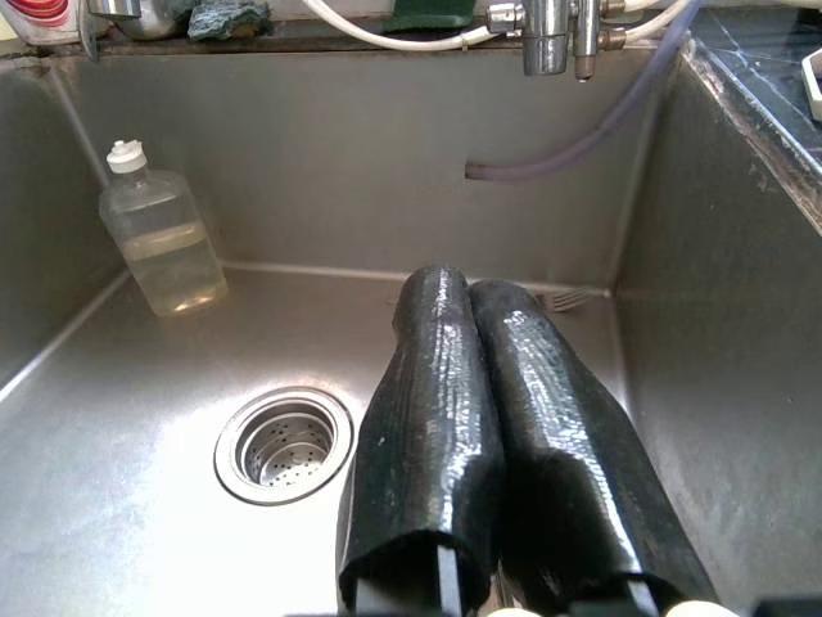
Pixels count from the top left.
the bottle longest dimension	17 centimeters
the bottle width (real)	8 centimeters
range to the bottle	47 centimeters
